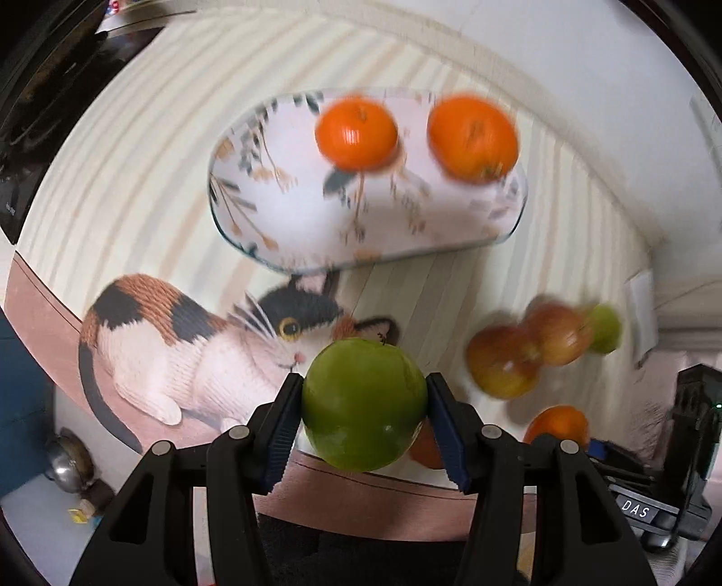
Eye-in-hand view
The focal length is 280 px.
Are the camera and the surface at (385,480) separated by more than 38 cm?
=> No
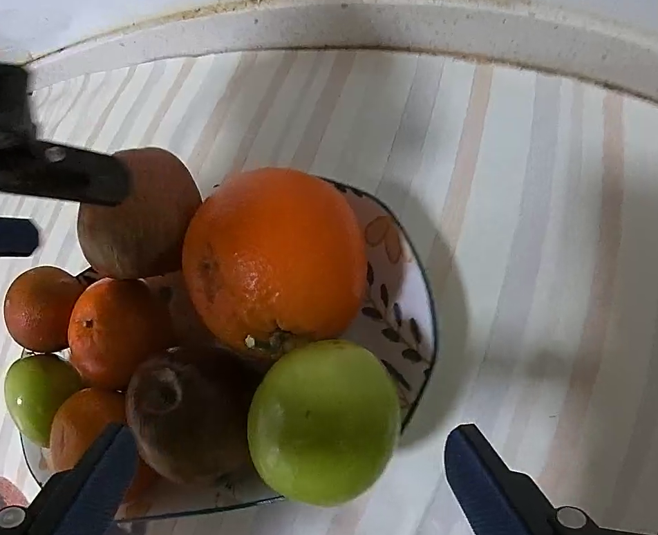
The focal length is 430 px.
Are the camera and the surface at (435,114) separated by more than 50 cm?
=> No
